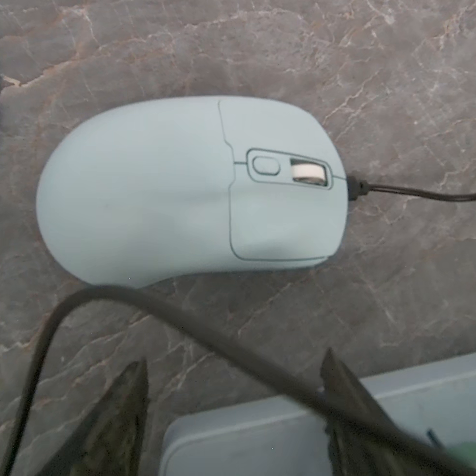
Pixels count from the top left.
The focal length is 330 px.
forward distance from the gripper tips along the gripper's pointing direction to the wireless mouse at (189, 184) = 2 cm
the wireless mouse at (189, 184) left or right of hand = Left
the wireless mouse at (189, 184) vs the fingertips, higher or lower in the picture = Higher
